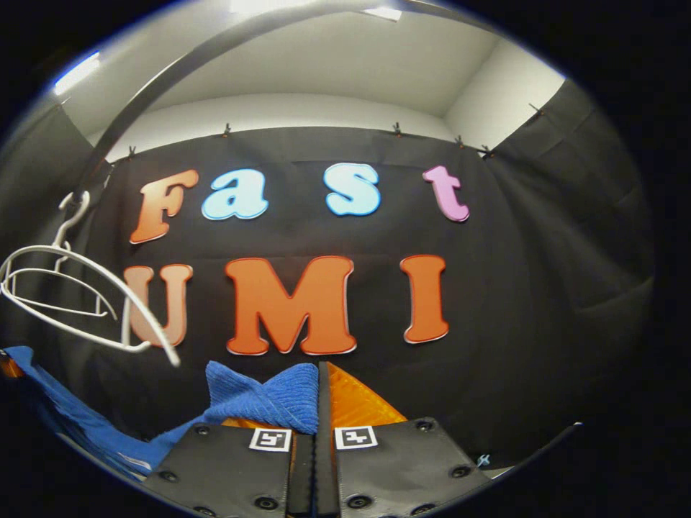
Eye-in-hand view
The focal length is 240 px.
1. Say the depth of the spot at pixel column 166, row 408.
41.9 cm.
2. Can you tell how far the spot at pixel column 199, row 178 is from the camera?
62.2 cm.
3. How far from the camera would you say the spot at pixel column 299, row 261 is?
59.7 cm.
